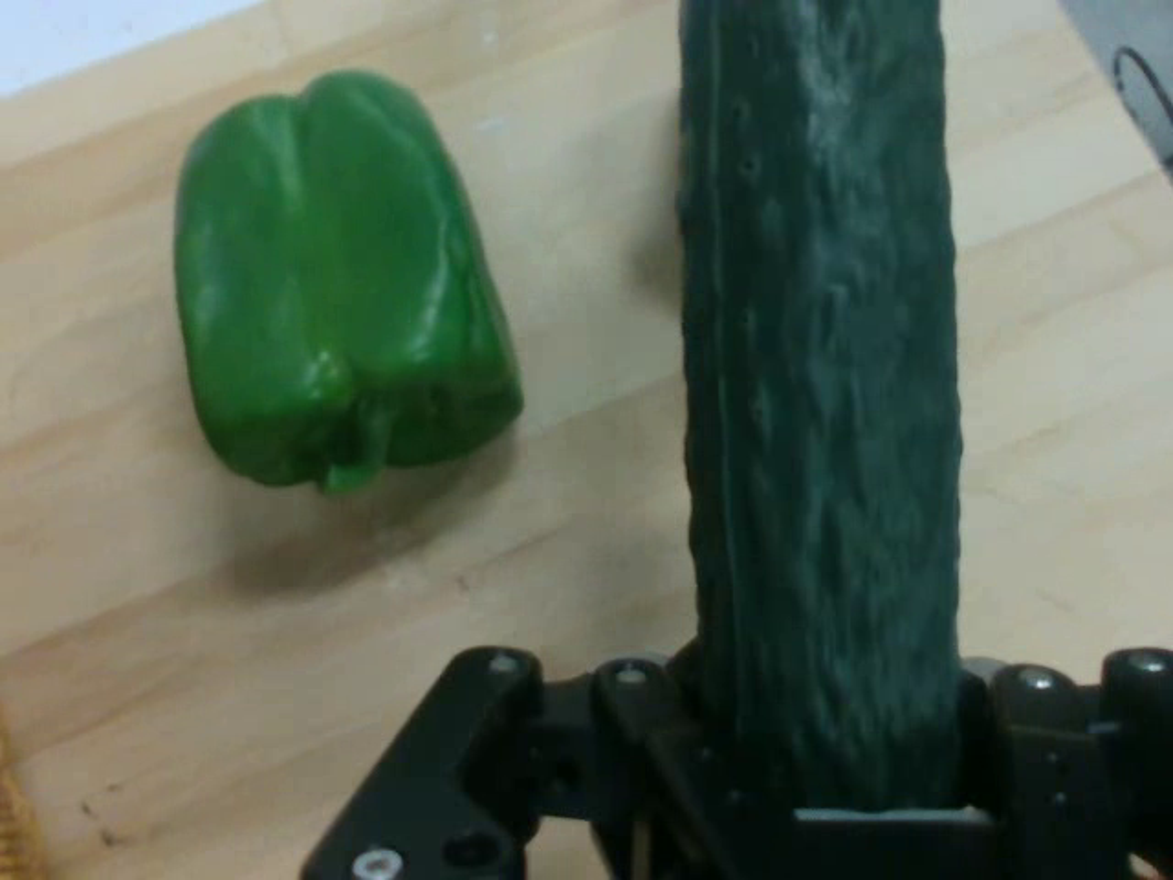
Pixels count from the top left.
the cucumber z distance from camera:
4.9 inches
width of the green pepper:
2.5 inches
depth at the green pepper:
8.7 inches
